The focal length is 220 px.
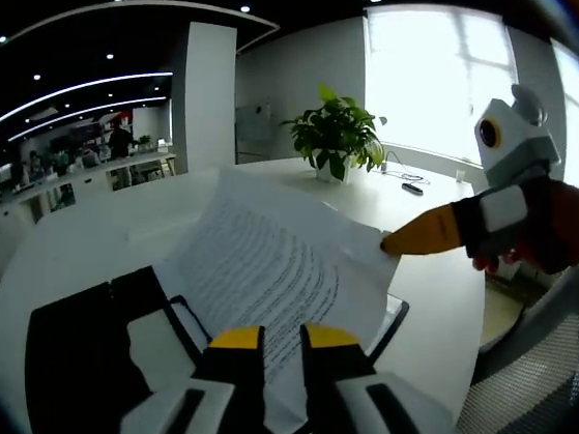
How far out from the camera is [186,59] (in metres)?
1.976

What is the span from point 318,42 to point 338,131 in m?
2.592

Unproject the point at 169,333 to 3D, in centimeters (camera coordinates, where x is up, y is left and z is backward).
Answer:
(-12.4, 12.8, -18.4)

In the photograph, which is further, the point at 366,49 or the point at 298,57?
the point at 298,57

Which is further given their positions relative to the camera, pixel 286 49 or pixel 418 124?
pixel 286 49

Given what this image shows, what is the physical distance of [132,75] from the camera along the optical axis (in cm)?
309.8

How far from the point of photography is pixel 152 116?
188.80 inches

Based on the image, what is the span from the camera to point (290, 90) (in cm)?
276.3

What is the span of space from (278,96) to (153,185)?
9.067ft

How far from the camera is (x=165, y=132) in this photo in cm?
520.0

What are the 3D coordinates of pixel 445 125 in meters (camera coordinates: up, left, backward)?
(0.923, -1.564, -1.621)

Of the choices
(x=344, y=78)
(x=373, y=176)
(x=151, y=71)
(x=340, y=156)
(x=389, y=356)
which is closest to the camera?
(x=389, y=356)

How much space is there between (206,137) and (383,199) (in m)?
2.569

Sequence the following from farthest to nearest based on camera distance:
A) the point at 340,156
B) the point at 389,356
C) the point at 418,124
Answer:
the point at 418,124 → the point at 340,156 → the point at 389,356

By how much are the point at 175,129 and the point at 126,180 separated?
5.493 ft

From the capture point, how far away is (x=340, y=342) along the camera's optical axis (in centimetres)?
8.5

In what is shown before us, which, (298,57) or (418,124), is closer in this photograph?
(418,124)

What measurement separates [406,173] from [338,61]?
1.930 m

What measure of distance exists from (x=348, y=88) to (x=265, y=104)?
1.373 m

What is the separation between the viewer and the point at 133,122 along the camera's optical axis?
4434 millimetres

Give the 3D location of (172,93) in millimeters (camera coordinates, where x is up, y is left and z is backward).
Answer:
(1800, 1660, -2442)

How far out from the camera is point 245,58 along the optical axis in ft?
10.536

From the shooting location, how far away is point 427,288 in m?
0.266
